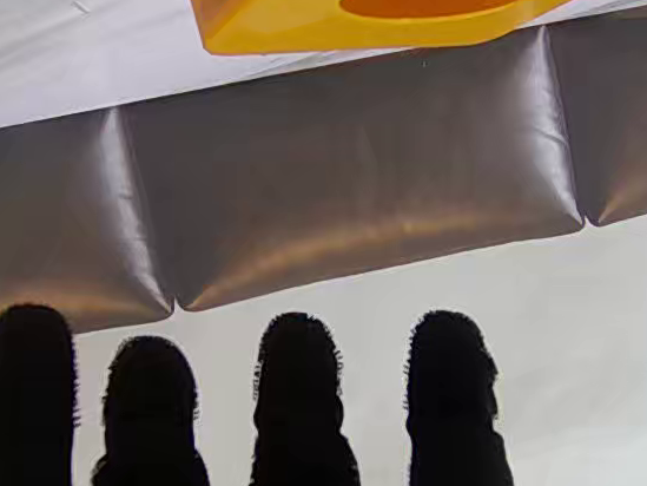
Operator: Say the depth of the surface at <522, 304>. Report lengths in cm. Leave out the unit.
Robot: 59.0
Operator: For the log: distance between the surface at <407, 296> and the surface at <596, 35> (cm)? Leave out the unit.
Robot: 31.5
Operator: From this vantage point, how far off is the surface at <395, 349> (cm)? Leave out the unit.
Robot: 55.7
